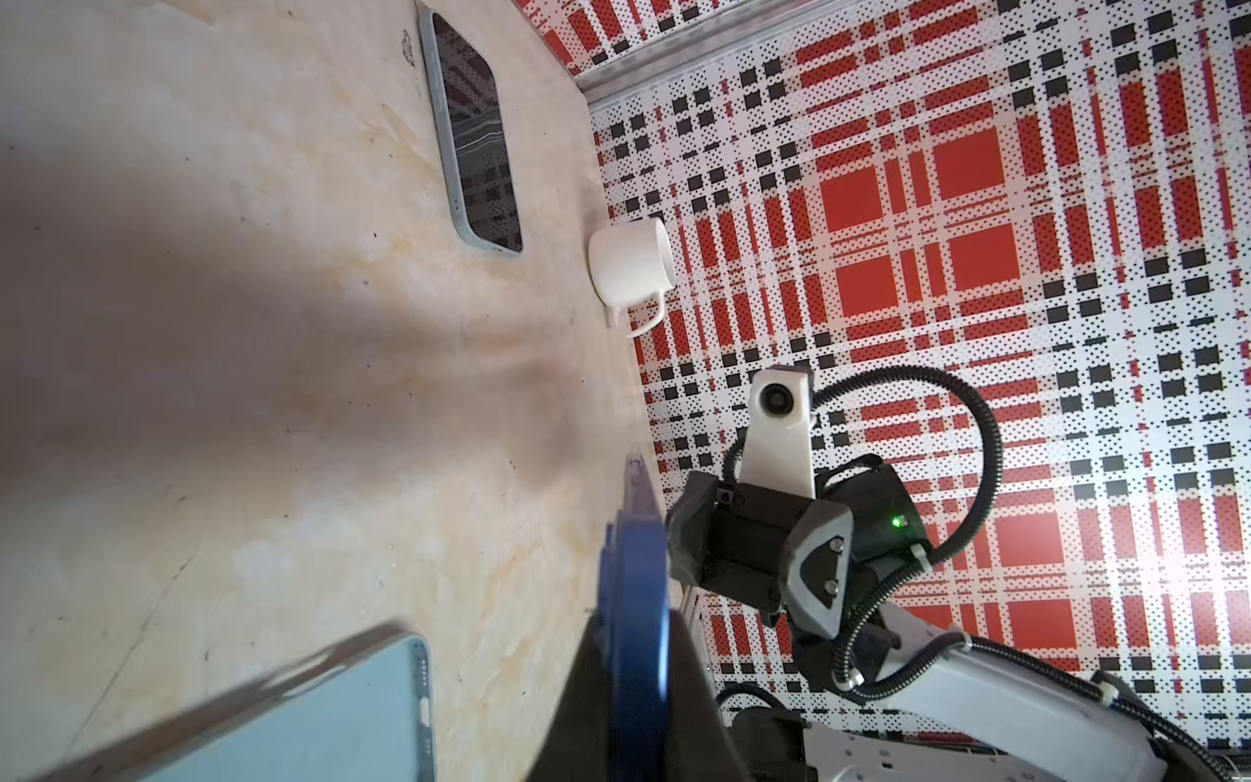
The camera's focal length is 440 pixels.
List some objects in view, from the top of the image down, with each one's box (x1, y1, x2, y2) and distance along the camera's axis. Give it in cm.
1. smartphone: [418, 4, 523, 256]; 31.4 cm
2. white mug: [588, 218, 677, 338]; 50.4 cm

